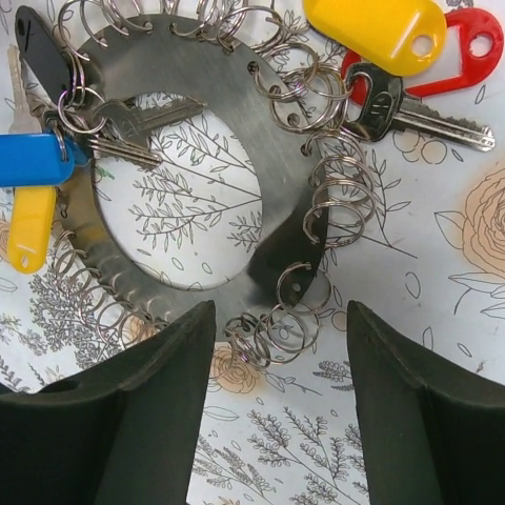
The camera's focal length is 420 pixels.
From the camera's view, which way would the blue tag at pixel 26,158 have to be slid to move it away from the gripper, left or right?
(a) left
(b) right
Answer: (a) left
To get the red tag at pixel 473,21 sharp after focusing on the yellow tag at pixel 34,200, would the focus have to move closer in?
(a) yes
(b) no
Answer: (a) yes
Of the red tag at pixel 473,21 or the yellow tag at pixel 34,200, which one would someone be wrong to call the one on the right in this photo?
(a) the red tag
(b) the yellow tag
Answer: (b) the yellow tag
If tape were laid horizontally from the left edge of the picture, which would it reach using less tape, the red tag at pixel 473,21 or the blue tag at pixel 26,158?
(a) the red tag
(b) the blue tag
Answer: (b) the blue tag
If a spotlight crossed the photo starting at the right edge, would it light the yellow tag at pixel 34,200 after or before lighting the centre?
(a) after
(b) before
Answer: (a) after
Turn the image upside down: which of the blue tag at pixel 26,158 or the red tag at pixel 473,21 would now appear higher?
(a) the blue tag
(b) the red tag
Answer: (a) the blue tag
